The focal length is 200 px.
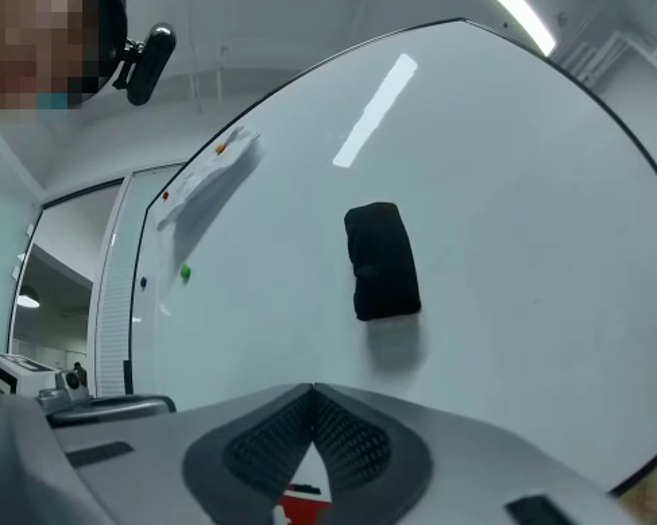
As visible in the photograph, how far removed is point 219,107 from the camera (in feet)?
5.144

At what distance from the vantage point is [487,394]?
0.138 m

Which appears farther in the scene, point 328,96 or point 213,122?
point 213,122

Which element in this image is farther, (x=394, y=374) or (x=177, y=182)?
(x=177, y=182)

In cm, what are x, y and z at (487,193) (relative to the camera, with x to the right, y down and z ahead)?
(17.7, -8.0, 19.6)

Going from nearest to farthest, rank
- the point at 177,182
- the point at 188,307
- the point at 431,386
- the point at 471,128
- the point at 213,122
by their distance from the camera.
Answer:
1. the point at 431,386
2. the point at 471,128
3. the point at 188,307
4. the point at 177,182
5. the point at 213,122

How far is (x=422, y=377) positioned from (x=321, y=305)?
131mm

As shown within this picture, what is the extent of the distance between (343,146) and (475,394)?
1.159 ft

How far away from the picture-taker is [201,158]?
52.4 centimetres

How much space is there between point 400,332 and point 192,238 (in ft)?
1.475

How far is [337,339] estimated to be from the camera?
0.211m

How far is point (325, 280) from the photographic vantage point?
0.239m

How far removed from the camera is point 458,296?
0.588 ft

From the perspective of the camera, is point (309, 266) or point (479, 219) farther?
point (309, 266)

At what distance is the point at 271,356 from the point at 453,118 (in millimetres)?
411

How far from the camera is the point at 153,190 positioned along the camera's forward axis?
1025 millimetres

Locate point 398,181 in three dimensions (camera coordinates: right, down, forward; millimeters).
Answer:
(87, -101, 243)

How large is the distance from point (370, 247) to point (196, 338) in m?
0.330

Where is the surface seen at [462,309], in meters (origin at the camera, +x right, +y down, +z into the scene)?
(0.128, 0.042, 0.174)

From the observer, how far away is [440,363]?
16.5cm

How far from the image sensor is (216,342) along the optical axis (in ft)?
0.923

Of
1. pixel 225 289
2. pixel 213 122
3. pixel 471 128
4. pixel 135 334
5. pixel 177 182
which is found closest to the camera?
pixel 471 128

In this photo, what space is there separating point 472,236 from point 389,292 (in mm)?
111
